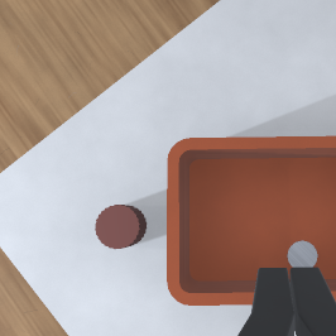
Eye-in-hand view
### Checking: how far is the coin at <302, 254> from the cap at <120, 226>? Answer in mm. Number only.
127

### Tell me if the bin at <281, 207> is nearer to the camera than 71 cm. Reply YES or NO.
YES

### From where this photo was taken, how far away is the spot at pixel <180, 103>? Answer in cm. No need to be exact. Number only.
38

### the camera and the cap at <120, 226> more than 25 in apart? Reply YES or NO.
NO

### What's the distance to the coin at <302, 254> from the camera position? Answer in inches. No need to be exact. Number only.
14

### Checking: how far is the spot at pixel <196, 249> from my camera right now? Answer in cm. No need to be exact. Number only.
37

